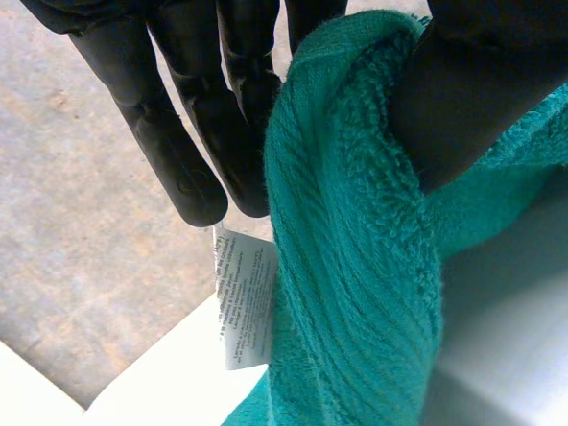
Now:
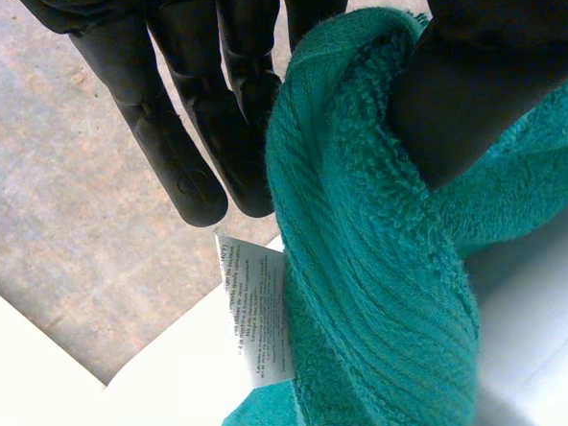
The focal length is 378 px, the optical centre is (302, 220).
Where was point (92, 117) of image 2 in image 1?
[72, 138]
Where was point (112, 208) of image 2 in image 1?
[93, 229]
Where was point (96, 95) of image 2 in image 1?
[76, 116]
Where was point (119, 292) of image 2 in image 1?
[100, 313]
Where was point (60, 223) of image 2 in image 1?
[39, 244]
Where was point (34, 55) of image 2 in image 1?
[12, 78]
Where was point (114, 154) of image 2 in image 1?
[95, 175]
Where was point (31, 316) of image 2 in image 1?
[7, 340]
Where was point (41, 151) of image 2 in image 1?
[20, 173]
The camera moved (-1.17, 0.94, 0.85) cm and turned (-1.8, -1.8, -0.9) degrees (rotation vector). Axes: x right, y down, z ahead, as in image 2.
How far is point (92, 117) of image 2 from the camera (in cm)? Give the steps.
In image 1: (72, 138)
Lens distortion: small
Corrected for the turn = (72, 138) rotated by (1.8, 1.8, 0.9) degrees = (88, 124)
Parallax in y = 124 - 117 = 7 px, too small to triangulate
Depth ≈ 60.2 cm
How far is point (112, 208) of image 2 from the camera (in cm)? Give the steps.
In image 1: (93, 229)
Lens distortion: small
Corrected for the turn = (93, 229) rotated by (1.8, 1.8, 0.9) degrees = (108, 214)
Parallax in y = 214 - 208 = 6 px, too small to triangulate
Depth ≈ 63.0 cm
